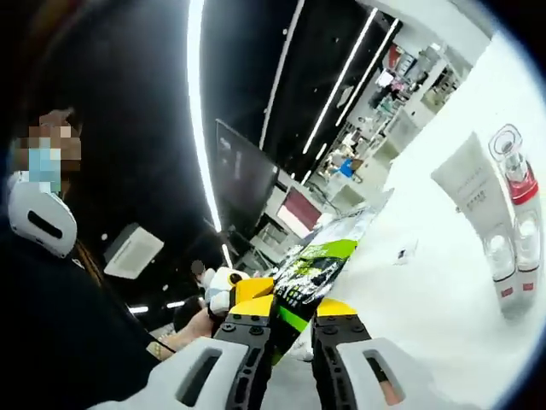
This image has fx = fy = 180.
### Point (227, 96) or point (398, 157), farther from camera?
1. point (398, 157) 2. point (227, 96)
2

### So how far away from us is point (370, 319) in this picture?
1. 30 cm 2. 15 cm
1

### Is point (314, 171) or point (363, 131) the nearer one?
1. point (314, 171) 2. point (363, 131)
2

### Of point (287, 363) and point (278, 250), which one is farther from the camera?
1. point (287, 363) 2. point (278, 250)
2

### What's the 3D distance point (370, 319) to point (278, 250)?
1. 241 cm 2. 480 cm
2

